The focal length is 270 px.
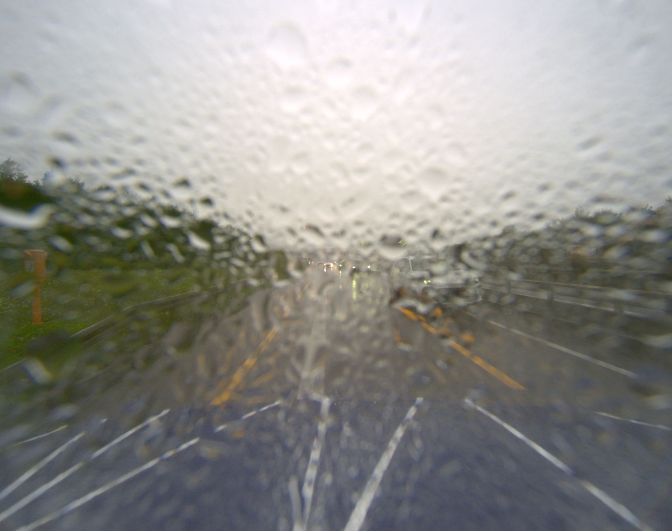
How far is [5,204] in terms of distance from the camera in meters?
28.7

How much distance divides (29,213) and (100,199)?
868 cm

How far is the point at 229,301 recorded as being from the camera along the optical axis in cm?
1000

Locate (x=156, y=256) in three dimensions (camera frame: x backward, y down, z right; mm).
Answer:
(-40967, -1293, -27857)

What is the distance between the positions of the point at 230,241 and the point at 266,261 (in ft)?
39.8

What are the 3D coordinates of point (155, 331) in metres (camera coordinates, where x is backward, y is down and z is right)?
(-6.06, 1.51, -4.14)

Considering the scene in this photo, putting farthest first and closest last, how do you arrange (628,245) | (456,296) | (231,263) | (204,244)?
(231,263) → (204,244) → (628,245) → (456,296)

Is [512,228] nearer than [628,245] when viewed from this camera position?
No

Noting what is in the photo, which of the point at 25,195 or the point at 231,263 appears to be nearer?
the point at 25,195

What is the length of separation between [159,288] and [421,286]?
47.1 feet

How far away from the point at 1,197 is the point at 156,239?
1624cm

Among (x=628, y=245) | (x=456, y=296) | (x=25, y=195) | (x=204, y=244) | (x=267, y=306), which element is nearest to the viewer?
(x=456, y=296)

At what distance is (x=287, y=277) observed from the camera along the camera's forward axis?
23.2 metres

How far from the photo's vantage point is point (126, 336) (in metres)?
5.39

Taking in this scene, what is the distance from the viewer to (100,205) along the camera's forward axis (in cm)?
3637

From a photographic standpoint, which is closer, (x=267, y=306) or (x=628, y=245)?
(x=267, y=306)

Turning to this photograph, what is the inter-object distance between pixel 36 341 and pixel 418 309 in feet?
31.1

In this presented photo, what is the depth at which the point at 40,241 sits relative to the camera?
1111 inches

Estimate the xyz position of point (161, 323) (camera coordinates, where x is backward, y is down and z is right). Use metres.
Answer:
(-6.40, 1.40, -4.22)

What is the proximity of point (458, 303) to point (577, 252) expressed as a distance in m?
28.0

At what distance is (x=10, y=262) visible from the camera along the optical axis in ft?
85.4

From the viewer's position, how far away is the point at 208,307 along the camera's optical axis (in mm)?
8942

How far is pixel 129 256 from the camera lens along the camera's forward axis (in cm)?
3676
